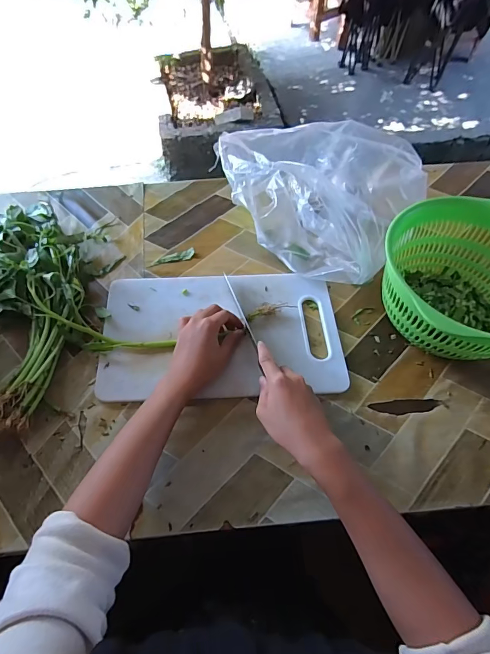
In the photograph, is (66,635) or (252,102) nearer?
(66,635)

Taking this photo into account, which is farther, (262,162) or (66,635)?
(262,162)

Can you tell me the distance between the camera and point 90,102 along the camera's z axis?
223.6cm

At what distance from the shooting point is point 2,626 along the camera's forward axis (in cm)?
23.2

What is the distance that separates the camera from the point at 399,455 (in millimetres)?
459

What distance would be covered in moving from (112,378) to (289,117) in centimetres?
247.2

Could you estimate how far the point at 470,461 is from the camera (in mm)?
460

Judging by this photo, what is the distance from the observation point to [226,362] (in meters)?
0.497

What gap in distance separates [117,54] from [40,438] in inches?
95.62

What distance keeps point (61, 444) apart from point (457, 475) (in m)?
0.467

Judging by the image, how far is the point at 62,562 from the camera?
28.1 cm

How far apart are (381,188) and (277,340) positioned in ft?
0.799

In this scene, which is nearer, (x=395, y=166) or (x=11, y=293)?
(x=11, y=293)

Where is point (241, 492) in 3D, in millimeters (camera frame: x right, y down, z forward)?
(-5, 189, 428)

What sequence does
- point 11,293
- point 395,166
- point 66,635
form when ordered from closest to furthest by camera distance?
point 66,635, point 11,293, point 395,166

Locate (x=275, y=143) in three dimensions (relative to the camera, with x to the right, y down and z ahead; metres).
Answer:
(0.044, -0.274, 0.581)

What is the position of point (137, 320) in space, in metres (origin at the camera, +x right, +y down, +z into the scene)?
(-0.156, -0.009, 0.535)

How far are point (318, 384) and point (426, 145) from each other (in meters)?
2.431

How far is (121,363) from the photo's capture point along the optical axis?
501 millimetres

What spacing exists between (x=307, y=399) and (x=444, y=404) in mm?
205

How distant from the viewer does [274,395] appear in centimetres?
41.6

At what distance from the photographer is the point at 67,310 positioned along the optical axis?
20.34 inches

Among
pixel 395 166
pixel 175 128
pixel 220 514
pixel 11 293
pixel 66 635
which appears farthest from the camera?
pixel 175 128
